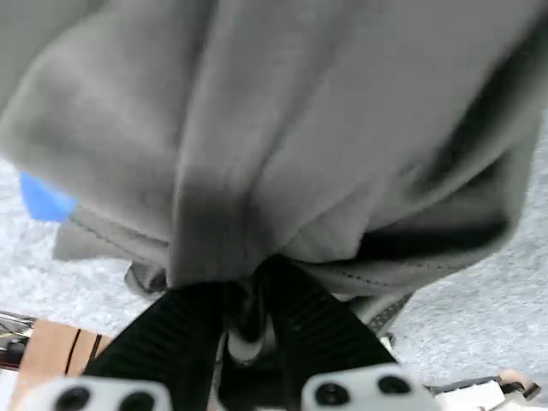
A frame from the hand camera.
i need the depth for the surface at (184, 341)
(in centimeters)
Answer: Maybe 11.5 cm.
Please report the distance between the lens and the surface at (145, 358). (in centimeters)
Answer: The camera is 10.8 cm from the surface at (145, 358).
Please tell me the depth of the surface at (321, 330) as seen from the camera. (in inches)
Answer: About 4.6 in.
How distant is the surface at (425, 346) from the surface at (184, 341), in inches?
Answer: Best guess: 9.3 in.
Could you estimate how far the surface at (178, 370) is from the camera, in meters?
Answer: 0.105 m or so.
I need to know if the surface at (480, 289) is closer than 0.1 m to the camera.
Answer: no
